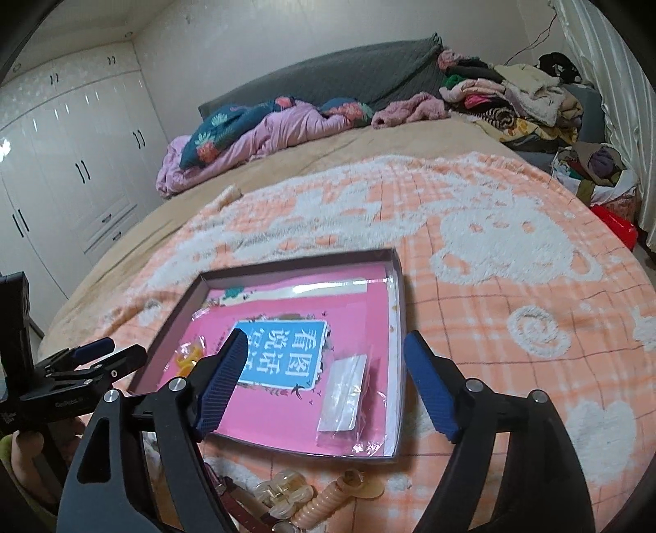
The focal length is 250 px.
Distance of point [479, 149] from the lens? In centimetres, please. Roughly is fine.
60

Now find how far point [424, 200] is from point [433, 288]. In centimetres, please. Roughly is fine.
23

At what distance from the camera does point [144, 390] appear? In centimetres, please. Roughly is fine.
23

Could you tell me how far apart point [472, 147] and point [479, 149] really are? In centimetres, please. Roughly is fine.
4

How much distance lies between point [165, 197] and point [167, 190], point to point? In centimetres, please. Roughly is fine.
6

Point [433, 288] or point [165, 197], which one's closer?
point [433, 288]

